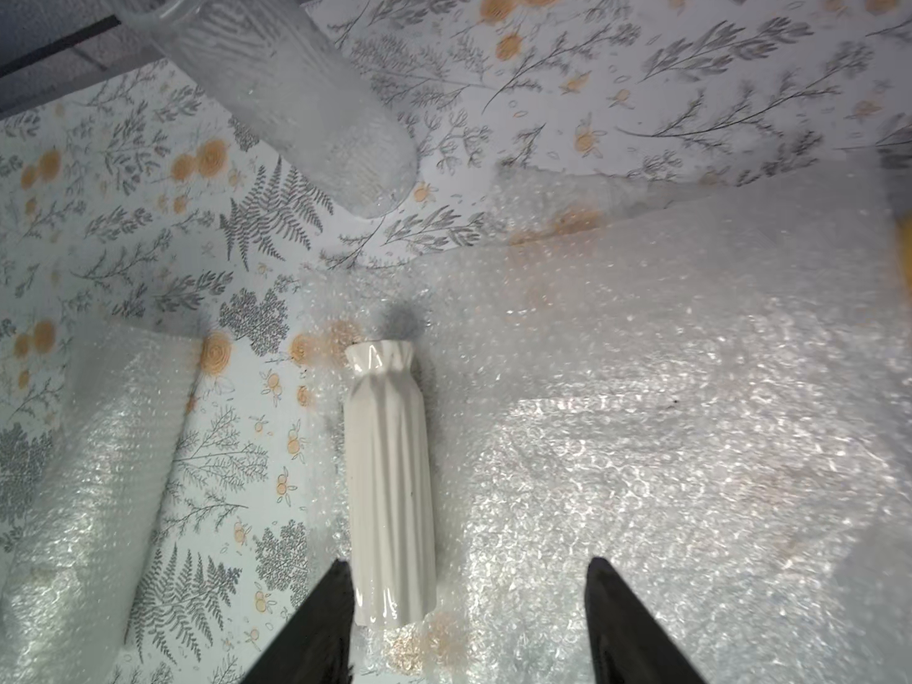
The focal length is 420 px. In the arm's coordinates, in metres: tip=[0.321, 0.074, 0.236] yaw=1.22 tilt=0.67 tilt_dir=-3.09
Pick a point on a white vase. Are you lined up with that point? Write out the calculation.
White vase: at (386, 455)
Spot straight below the gripper: (556, 467)
Gap right in the picture: about -0.110 m
Gap up in the picture: about 0.008 m
Picture right, in the arm's axes = (cos(yaw), sin(yaw)) = (cos(1.22), sin(1.22)) = (0.344, 0.939)
Picture up, in the arm's axes = (-sin(yaw), cos(yaw)) = (-0.939, 0.344)
Move = gap right * picture right + gap up * picture up = -0.110 * (0.344, 0.939) + 0.008 * (-0.939, 0.344) = (-0.045, -0.101) m
Goal = tip + move = (0.321, 0.074) + (-0.045, -0.101) = (0.276, -0.027) m
Distance to move = sqrt((-0.045)^2 + (-0.101)^2) = 0.111 m
Lined up (within 0.02 m)? 0.111 >= 0.02, so no
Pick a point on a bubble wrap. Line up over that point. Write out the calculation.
Bubble wrap: at (59, 623)
Spot straight below the gripper: (556, 467)
Gap right in the picture: about -0.400 m
Gap up in the picture: about -0.129 m
Picture right, in the arm's axes = (cos(yaw), sin(yaw)) = (cos(1.22), sin(1.22)) = (0.344, 0.939)
Picture up, in the arm's axes = (-sin(yaw), cos(yaw)) = (-0.939, 0.344)
Move = gap right * picture right + gap up * picture up = -0.400 * (0.344, 0.939) + (-0.129) * (-0.939, 0.344) = (-0.016, -0.420) m
Goal = tip + move = (0.321, 0.074) + (-0.016, -0.420) = (0.305, -0.346) m
Distance to move = sqrt((-0.016)^2 + (-0.420)^2) = 0.420 m
Already lined up (within 0.02 m)? 0.420 >= 0.02, so no
